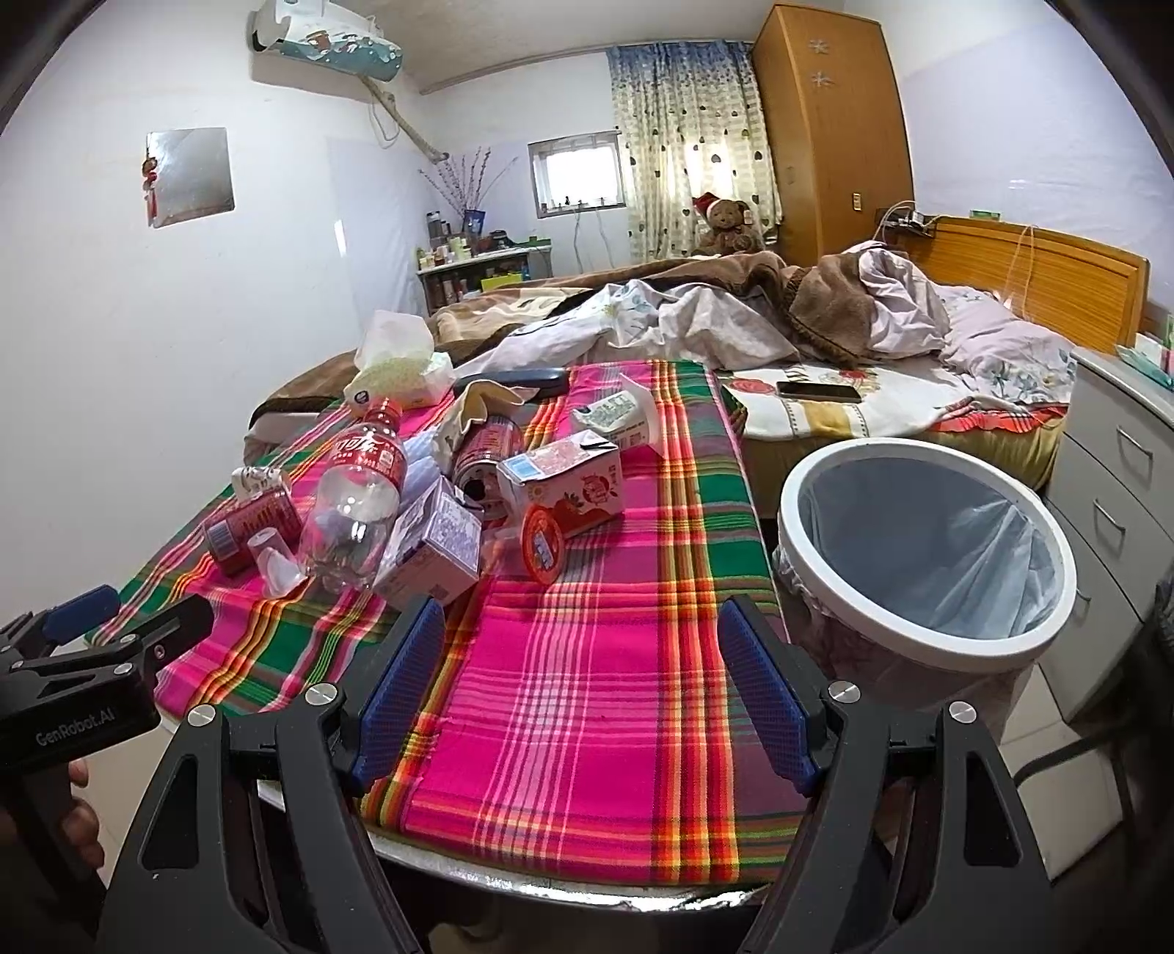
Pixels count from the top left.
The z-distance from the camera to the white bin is 31 centimetres.
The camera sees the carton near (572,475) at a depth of 27 centimetres.
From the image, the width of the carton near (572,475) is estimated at 7 centimetres.
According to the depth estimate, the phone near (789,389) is 73 centimetres from the camera.
